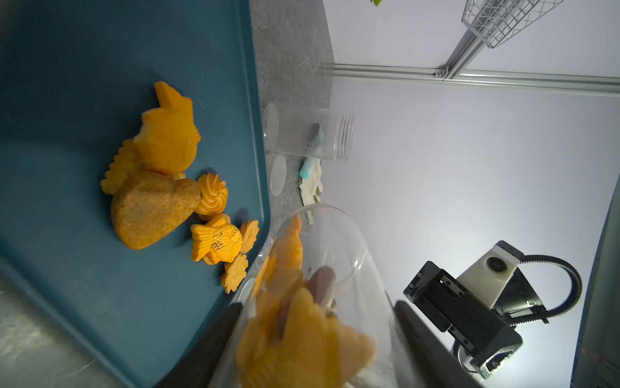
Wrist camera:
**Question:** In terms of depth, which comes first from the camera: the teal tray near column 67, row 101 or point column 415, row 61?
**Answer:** Closer: the teal tray near column 67, row 101

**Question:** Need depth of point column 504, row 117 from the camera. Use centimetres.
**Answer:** 71.6 centimeters.

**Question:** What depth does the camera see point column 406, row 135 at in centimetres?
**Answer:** Point column 406, row 135 sits about 78.0 centimeters away.

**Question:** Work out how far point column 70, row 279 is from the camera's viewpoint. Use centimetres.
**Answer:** Estimated at 11.1 centimeters.

